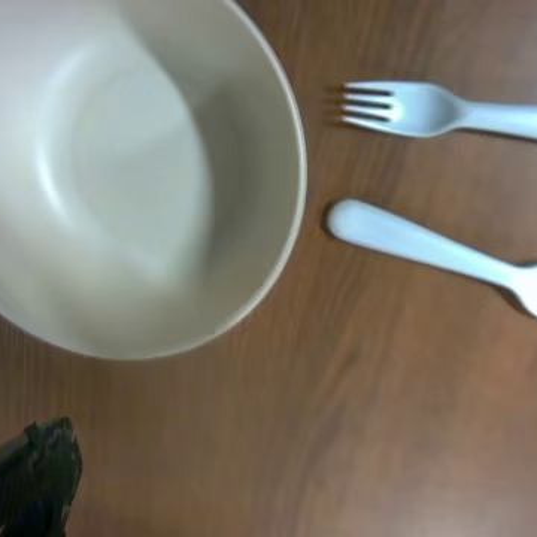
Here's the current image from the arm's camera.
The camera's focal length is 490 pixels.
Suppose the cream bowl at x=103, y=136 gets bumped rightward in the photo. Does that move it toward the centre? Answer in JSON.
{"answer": "yes"}
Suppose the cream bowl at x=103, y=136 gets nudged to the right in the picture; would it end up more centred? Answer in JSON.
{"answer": "yes"}
